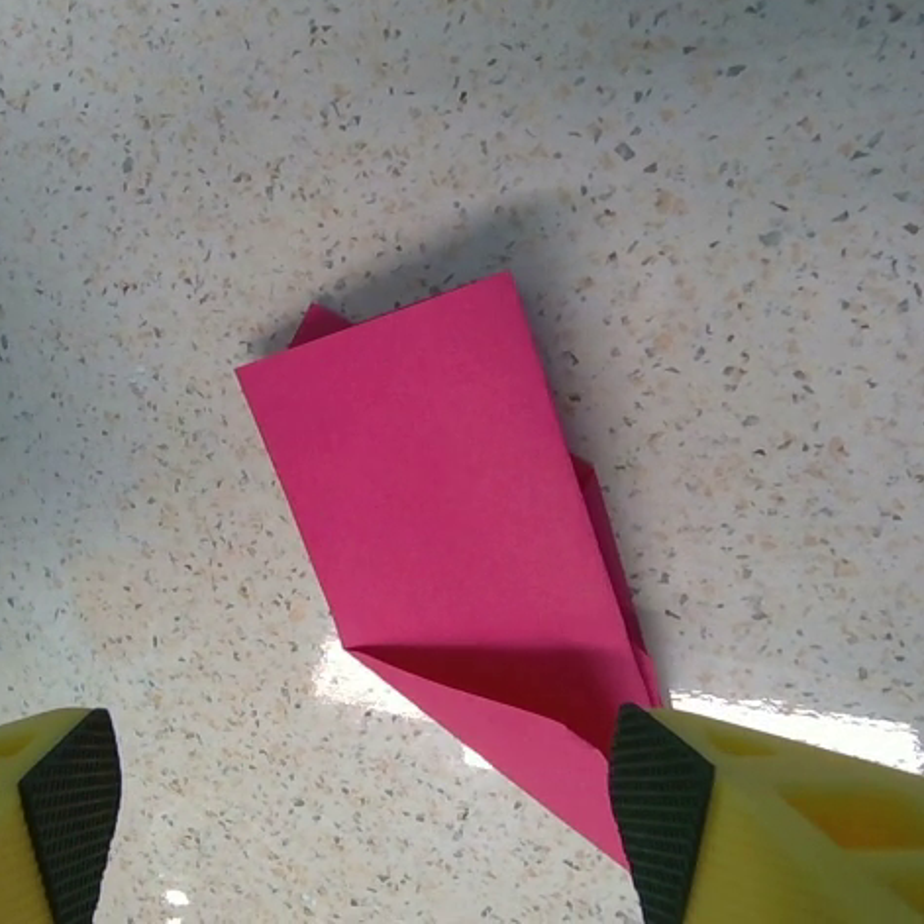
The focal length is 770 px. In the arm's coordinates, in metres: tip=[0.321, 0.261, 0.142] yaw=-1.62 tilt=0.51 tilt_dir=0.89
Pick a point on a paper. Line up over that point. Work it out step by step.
Paper: at (450, 516)
Spot straight below the gripper: (549, 525)
Offset right in the image: about -0.028 m
Offset up in the image: about -0.001 m
Image right, in the arm's axes = (cos(yaw), sin(yaw)) = (cos(-1.62), sin(-1.62)) = (-0.049, -0.999)
Image up, in the arm's axes = (-sin(yaw), cos(yaw)) = (0.999, -0.049)
Move = offset right * image right + offset up * image up = -0.028 * (-0.049, -0.999) + (-0.001) * (0.999, -0.049) = (0.000, 0.028) m
New position = tip + move = (0.321, 0.261) + (0.000, 0.028) = (0.321, 0.289) m
Length of the move = sqrt(0.000^2 + 0.028^2) = 0.028 m
Lined up already (within 0.02 m)? 0.028 >= 0.02, so no
